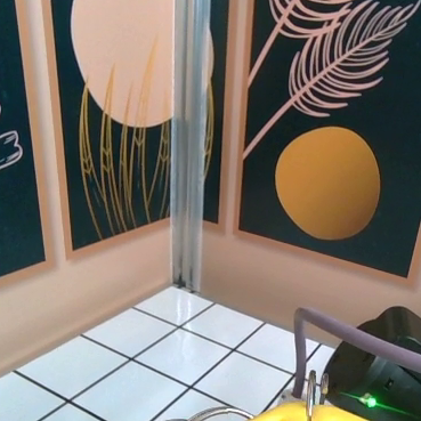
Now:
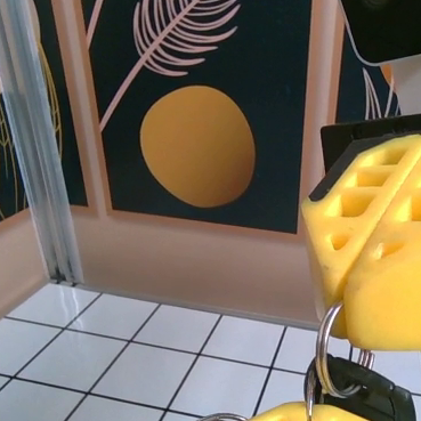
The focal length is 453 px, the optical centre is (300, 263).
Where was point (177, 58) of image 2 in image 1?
[323, 101]
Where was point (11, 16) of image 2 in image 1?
[193, 57]
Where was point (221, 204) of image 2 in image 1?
[339, 239]
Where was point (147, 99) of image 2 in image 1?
[289, 135]
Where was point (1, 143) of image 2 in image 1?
[162, 159]
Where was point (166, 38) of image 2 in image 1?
[316, 83]
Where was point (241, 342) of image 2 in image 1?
hidden
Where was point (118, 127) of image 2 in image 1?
[258, 157]
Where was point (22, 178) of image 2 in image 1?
[170, 191]
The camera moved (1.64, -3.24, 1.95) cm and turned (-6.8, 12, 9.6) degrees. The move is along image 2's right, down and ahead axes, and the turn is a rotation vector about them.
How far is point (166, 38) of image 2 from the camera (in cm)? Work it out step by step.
In image 1: (316, 83)
Lens distortion: small
Without the rotation = (316, 83) rotated by (6.8, -12, -9.6) degrees = (181, 21)
Disparity in y = 21 − 38 = -17 px
Pixels from centre = 21 − 263 = -242 px
Depth = (focal length × move down − pixels from centre × move ahead) ÷ disparity = (453 × (-3.24) − (-242) × 1.95) ÷ (-17) = (-1467.72 − (-471.9)) ÷ (-17) = -995.82 ÷ (-17) = 58.6 cm
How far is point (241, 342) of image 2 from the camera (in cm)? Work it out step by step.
In image 1: hidden, so can't triangulate
Depth ≈ 63.6 cm
